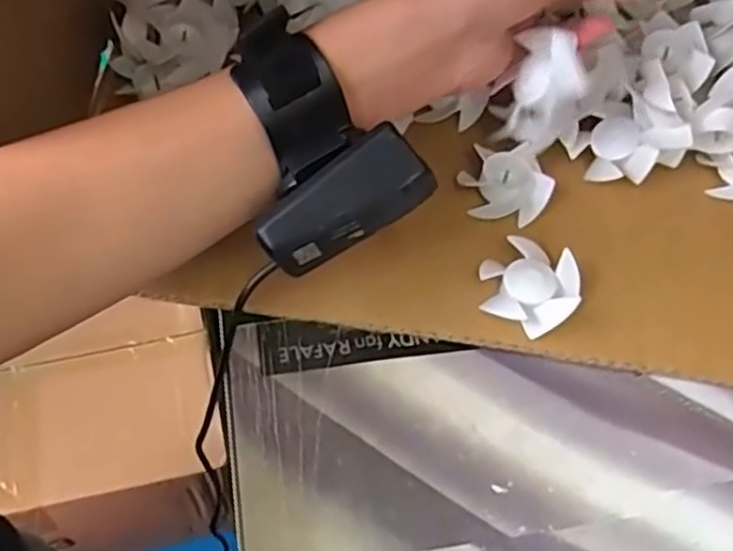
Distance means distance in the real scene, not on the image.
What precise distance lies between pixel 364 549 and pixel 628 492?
0.382ft

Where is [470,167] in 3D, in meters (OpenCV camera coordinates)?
(0.055, -0.057, 0.390)

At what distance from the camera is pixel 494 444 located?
32.8 centimetres

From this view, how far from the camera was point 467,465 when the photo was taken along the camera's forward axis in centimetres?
32.2

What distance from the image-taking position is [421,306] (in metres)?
0.354

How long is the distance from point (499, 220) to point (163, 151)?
17.2 centimetres

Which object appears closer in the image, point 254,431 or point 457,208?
point 254,431

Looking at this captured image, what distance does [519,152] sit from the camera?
0.379 meters

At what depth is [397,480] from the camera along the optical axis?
317 mm

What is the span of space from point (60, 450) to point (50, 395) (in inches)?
2.54

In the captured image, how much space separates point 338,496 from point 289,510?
0.82 inches

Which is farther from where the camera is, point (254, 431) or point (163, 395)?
point (163, 395)

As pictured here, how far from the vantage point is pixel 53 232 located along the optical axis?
0.269 metres

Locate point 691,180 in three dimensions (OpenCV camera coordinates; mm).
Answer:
(173, -51, 399)

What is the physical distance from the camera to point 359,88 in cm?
29.7

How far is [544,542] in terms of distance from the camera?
1.014 ft

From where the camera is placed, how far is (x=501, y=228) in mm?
371

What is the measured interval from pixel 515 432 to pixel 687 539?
0.080 metres

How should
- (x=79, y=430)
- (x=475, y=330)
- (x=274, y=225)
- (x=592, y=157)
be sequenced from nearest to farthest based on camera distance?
(x=274, y=225)
(x=475, y=330)
(x=592, y=157)
(x=79, y=430)

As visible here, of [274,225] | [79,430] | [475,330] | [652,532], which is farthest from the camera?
[79,430]

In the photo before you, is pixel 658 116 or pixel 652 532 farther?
pixel 658 116

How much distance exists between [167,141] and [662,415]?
0.247 meters

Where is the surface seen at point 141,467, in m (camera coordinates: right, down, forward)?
(-0.231, 0.197, 0.754)
